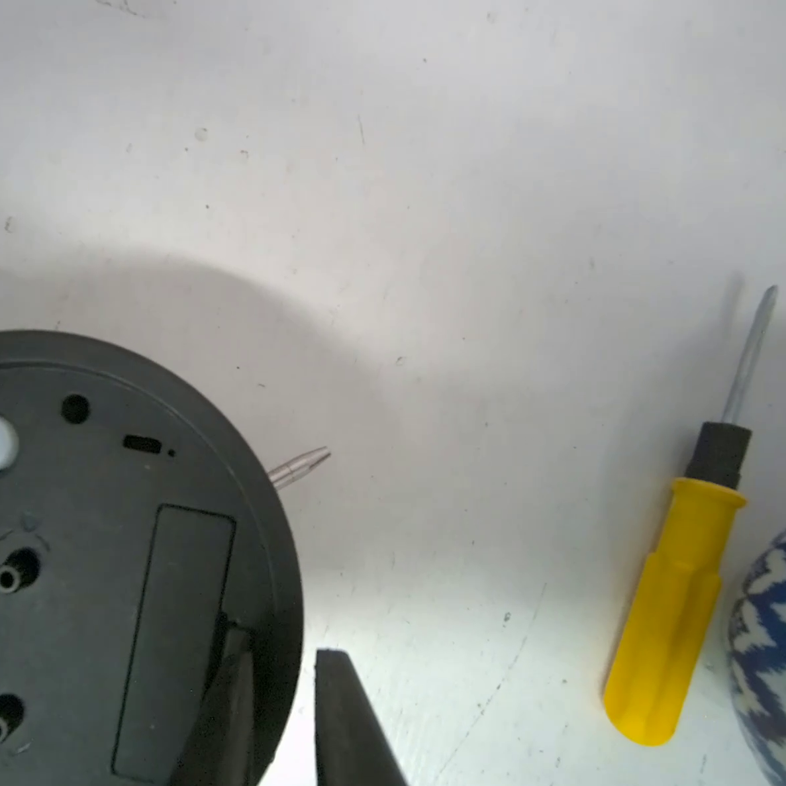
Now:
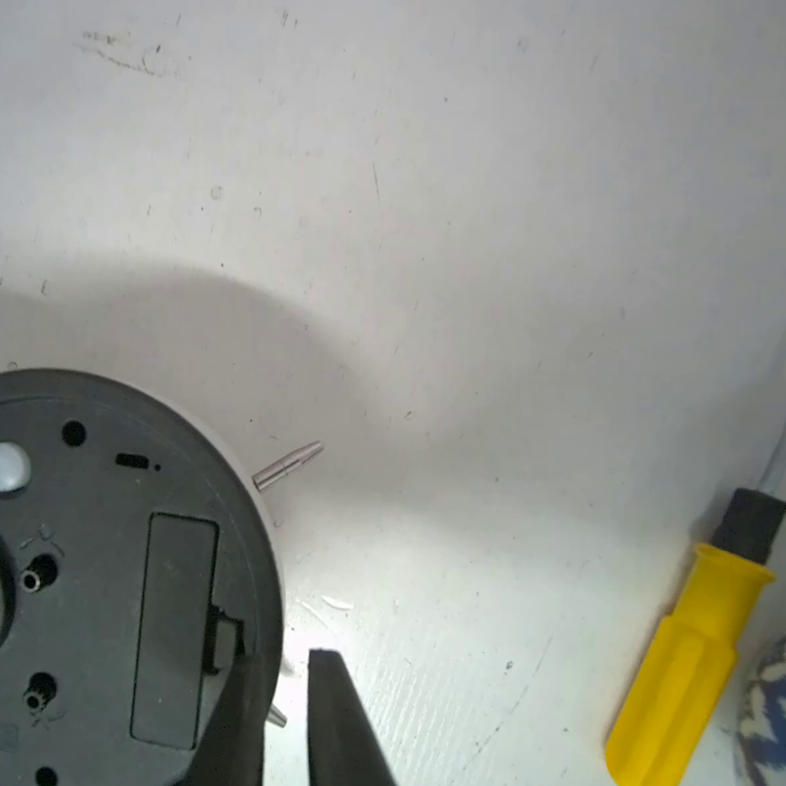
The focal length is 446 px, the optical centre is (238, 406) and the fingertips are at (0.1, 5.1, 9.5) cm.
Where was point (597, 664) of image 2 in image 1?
[590, 609]
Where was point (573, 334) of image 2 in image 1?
[548, 284]
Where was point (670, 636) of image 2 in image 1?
[656, 572]
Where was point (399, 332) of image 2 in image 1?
[383, 289]
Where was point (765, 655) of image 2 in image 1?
[748, 572]
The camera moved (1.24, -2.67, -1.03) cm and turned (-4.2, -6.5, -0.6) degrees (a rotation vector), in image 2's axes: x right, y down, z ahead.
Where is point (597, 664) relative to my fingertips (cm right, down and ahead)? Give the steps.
In image 1: (590, 609)
Lens distortion: small
Without the rotation = (590, 609) rotated by (4.2, 6.5, 0.6) degrees = (665, 593)
Disparity in y = 593 - 664 = -71 px
Pixels from centre = 593 - 406 = 187 px
Depth = (focal length * move down - pixels from centre * move ahead) / disparity = (446 * (-2.67) - 187 * (-1.03)) / (-71) = (-1190.82 - (-192.61)) / (-71) = -998.21 / (-71) = 14.1 cm
Right of the camera ≈ 11.4 cm
Down from the camera ≈ 7.7 cm
From the fingertips = (right, down, depth) - fingertips = (11.4, 7.7, 14.1) - (0.1, 5.1, 9.5) = (11.3, 2.6, 4.6) cm
If I closed now, would that point be between the fingertips? no
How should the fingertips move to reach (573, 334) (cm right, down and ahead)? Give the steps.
In image 1: (548, 284)
Lens distortion: small
Without the rotation = (548, 284) rotated by (4.2, 6.5, 0.6) degrees = (641, 239)
Disparity in y = 239 - 334 = -95 px
Pixels from centre = 239 - 406 = -167 px
Depth = (focal length * move down - pixels from centre * move ahead) / disparity = (446 * (-2.67) - (-167) * (-1.03)) / (-95) = (-1190.82 - 172.01) / (-95) = -1362.83 / (-95) = 14.3 cm
Right of the camera = (x - centre x) * depth / focal length = (573 - 238) * 14.3 / 446 = 10.7 cm
Down from the camera = (y - centre y) * depth / focal length = (334 - 406) * 14.3 / 446 = -2.3 cm
From the fingertips = (right, down, depth) - fingertips = (10.7, -2.3, 14.3) - (0.1, 5.1, 9.5) = (10.6, -7.4, 4.8) cm
If I closed now, would that point be between the fingertips? no
